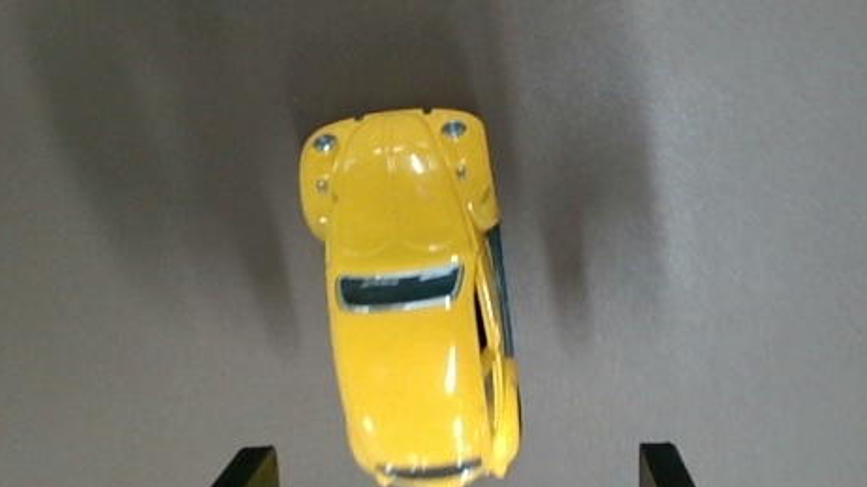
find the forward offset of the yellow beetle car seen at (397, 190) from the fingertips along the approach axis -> 1.0 centimetres
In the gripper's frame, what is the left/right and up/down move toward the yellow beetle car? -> 1.4 centimetres to the left, 6.1 centimetres up
